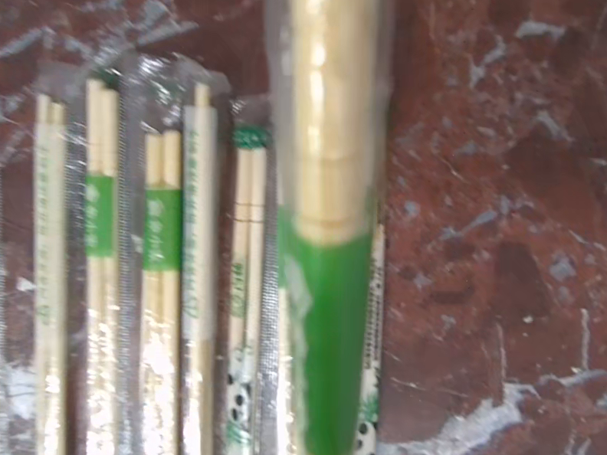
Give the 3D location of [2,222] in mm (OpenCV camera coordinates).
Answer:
(-110, -2, 194)

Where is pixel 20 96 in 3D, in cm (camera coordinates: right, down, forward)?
(-10.0, -4.4, 18.5)

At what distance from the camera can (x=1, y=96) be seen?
0.186m

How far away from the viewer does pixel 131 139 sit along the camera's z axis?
177 mm

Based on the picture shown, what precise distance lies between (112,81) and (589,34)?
15.8cm

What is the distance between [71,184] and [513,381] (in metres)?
0.167

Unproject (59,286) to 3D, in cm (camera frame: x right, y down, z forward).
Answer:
(-8.7, 1.9, 19.0)

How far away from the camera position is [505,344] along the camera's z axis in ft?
0.582

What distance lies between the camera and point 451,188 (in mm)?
172

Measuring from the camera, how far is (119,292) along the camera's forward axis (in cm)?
18.8

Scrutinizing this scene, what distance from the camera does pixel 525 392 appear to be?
17.9cm

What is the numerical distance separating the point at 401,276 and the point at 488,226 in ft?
0.109

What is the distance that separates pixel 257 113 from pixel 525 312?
0.111 meters

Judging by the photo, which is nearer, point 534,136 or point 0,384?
point 534,136

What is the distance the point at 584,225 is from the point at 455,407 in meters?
0.073

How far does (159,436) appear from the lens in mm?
194

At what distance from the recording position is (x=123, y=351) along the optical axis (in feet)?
0.629

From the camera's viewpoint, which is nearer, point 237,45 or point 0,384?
point 237,45

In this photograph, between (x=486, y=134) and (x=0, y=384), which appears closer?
(x=486, y=134)

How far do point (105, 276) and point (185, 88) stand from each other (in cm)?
6.8

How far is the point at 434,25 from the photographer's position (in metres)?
0.165
